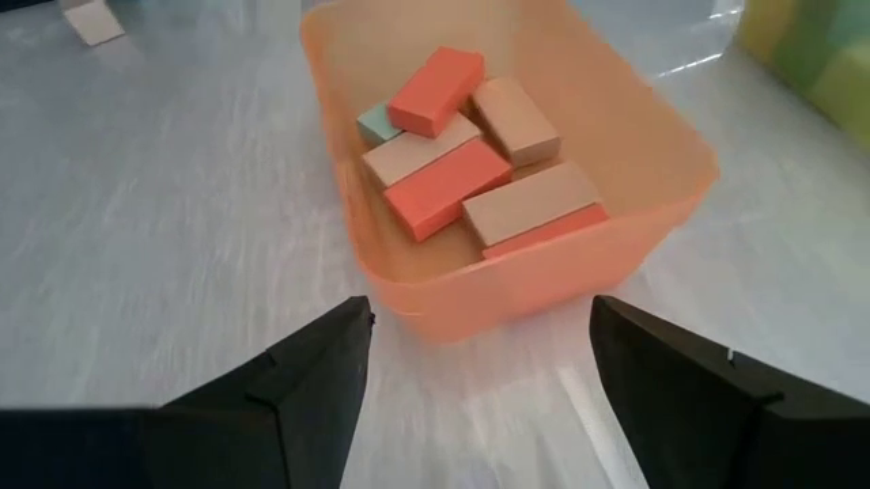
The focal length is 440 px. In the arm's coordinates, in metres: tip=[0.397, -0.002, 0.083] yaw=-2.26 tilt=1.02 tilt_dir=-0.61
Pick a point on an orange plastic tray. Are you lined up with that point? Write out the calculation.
Orange plastic tray: pixel (454, 294)
Going straight down, the gripper lands at: (486, 417)
Error right in the picture ≈ -0.007 m
Error up in the picture ≈ 0.024 m
Picture right, in the arm's axes = (cos(yaw), sin(yaw)) = (cos(-2.26), sin(-2.26)) = (-0.636, -0.772)
Picture up, in the arm's axes = (-sin(yaw), cos(yaw)) = (0.772, -0.636)
Move = error right * picture right + error up * picture up = -0.007 * (-0.636, -0.772) + 0.024 * (0.772, -0.636) = (0.023, -0.010) m
Target = tip + move = (0.397, -0.002) + (0.023, -0.010) = (0.420, -0.012) m
Distance to move = sqrt(0.023^2 + (-0.010)^2) = 0.025 m
Lined up (within 0.02 m)? 0.025 >= 0.02, so no
